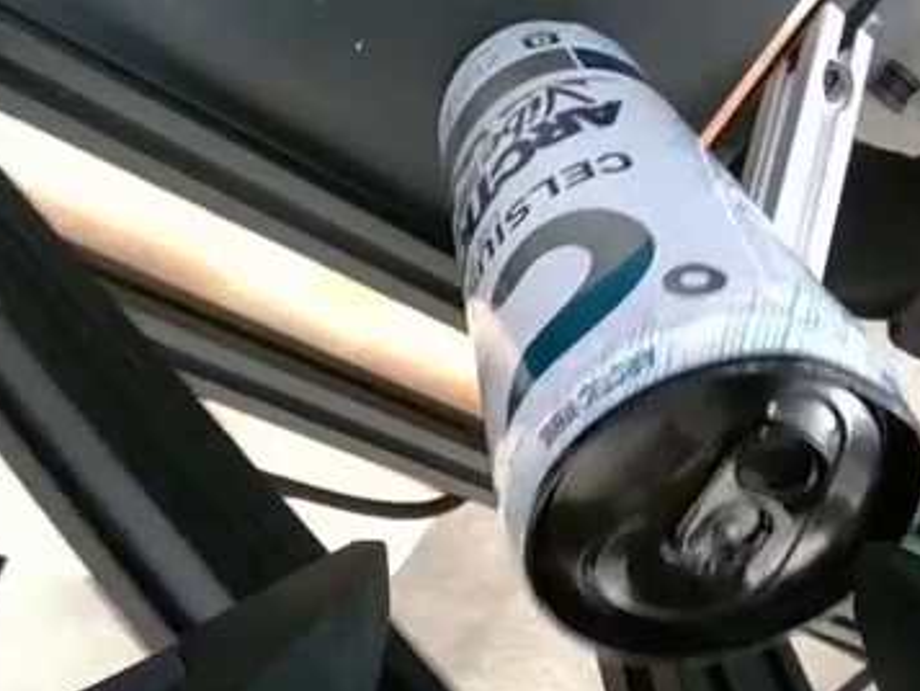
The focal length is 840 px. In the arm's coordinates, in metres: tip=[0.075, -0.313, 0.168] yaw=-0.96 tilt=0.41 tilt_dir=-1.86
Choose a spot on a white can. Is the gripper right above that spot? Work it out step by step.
White can: pixel (653, 395)
Where the gripper would land: (615, 559)
Error right in the picture ≈ 0.004 m
Error up in the picture ≈ 0.027 m
Picture right, in the arm's axes = (cos(yaw), sin(yaw)) = (cos(-0.96), sin(-0.96)) = (0.574, -0.819)
Picture up, in the arm's axes = (-sin(yaw), cos(yaw)) = (0.819, 0.574)
Move = error right × picture right + error up × picture up = 0.004 × (0.574, -0.819) + 0.027 × (0.819, 0.574) = (0.024, 0.012) m
Goal = tip + move = (0.075, -0.313) + (0.024, 0.012) = (0.099, -0.301) m
Distance to move = √(0.024² + 0.012²) = 0.027 m
Lined up (within 0.02 m)? 0.027 ≥ 0.02, so no
